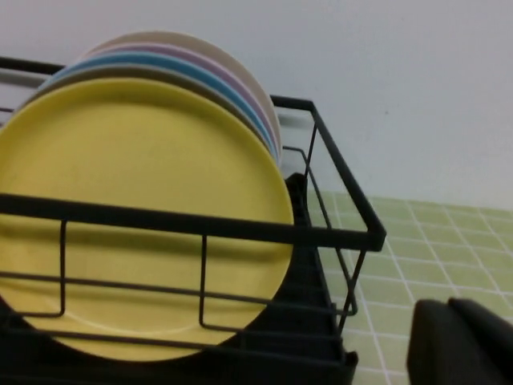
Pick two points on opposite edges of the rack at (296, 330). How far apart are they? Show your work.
True span ≈ 18.0 cm
Opposite edges: (59, 239), (383, 239)
Span in the image = 383 - 59 = 324 px
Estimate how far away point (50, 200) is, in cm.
25.0
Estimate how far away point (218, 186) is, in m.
0.310
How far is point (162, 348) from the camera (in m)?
0.310
